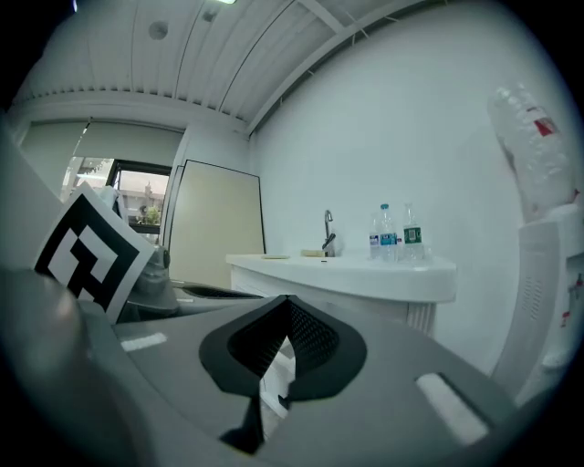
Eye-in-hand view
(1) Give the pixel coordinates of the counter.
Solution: (347,274)
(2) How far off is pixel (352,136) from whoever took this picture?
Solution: ~0.743 m
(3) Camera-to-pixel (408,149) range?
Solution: ~0.500 m
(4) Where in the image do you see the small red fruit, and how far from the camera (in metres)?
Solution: I can't spot any small red fruit.
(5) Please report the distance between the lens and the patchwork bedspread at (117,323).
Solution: This image doesn't seem to have a patchwork bedspread in it.
